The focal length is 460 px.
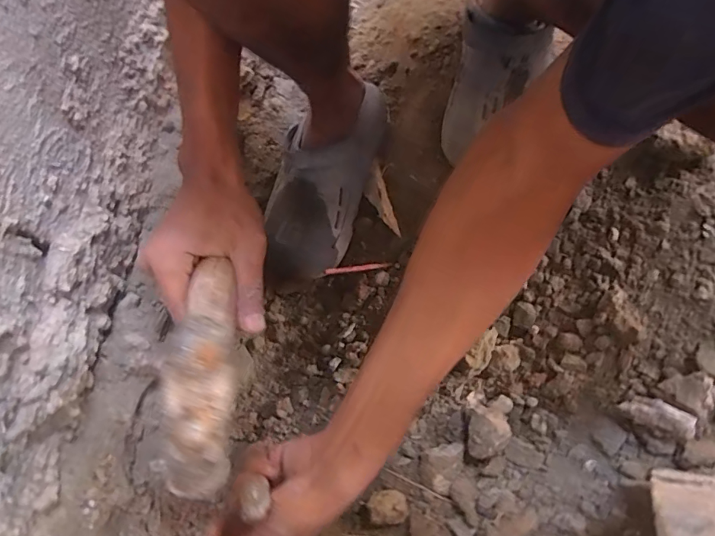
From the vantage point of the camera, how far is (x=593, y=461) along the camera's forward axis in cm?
39.0

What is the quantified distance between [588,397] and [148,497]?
0.432m

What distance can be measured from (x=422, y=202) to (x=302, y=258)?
156 mm

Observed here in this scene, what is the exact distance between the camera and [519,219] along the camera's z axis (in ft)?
0.977

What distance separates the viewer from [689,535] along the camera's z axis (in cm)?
26.4

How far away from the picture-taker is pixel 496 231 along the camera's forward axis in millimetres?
304

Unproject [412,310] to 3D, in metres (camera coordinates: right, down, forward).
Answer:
(0.040, 0.031, 0.331)

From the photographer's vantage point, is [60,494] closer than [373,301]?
Yes

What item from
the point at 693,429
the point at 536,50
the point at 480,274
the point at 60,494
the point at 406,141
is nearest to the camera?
the point at 480,274

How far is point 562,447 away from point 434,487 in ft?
0.395

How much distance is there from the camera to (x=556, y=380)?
0.435 metres

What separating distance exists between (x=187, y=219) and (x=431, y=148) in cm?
32.6

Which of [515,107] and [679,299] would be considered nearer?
[515,107]

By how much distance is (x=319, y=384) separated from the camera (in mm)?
507

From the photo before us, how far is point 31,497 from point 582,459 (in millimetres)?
457

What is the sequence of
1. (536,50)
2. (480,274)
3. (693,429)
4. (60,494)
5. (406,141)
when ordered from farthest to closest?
(406,141) > (536,50) > (60,494) > (693,429) > (480,274)

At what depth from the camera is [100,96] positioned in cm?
38.8

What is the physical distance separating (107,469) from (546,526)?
394mm

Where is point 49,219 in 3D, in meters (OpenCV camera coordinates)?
(-0.231, -0.036, 0.343)

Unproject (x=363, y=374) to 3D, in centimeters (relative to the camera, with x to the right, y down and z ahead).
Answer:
(0.4, 8.1, 35.0)

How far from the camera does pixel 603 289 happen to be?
441 mm

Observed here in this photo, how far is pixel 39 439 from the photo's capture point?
36.9 centimetres

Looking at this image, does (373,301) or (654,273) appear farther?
(373,301)
